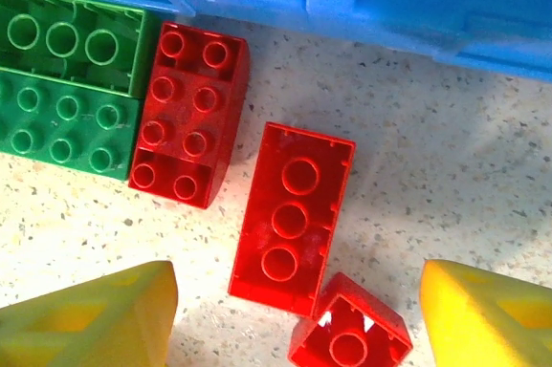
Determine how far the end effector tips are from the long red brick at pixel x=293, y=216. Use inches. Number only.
1.6
